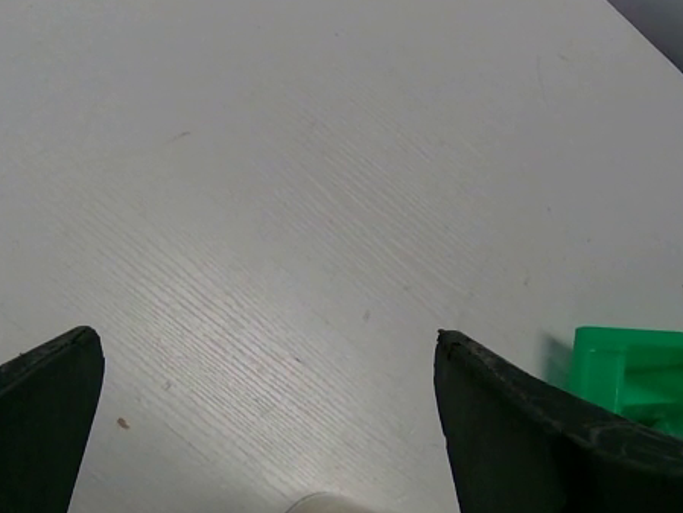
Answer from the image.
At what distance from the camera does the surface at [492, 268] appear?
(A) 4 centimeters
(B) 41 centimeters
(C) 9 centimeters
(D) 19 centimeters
B
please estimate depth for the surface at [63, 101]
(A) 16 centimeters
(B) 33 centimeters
B
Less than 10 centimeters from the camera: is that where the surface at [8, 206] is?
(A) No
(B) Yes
A
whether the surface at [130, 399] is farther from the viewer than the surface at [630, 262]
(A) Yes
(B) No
B
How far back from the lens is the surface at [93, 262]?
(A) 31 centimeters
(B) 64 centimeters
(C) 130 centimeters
A
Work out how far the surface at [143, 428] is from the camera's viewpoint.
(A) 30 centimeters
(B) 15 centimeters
A
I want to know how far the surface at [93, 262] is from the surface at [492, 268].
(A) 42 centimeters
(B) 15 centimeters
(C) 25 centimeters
C
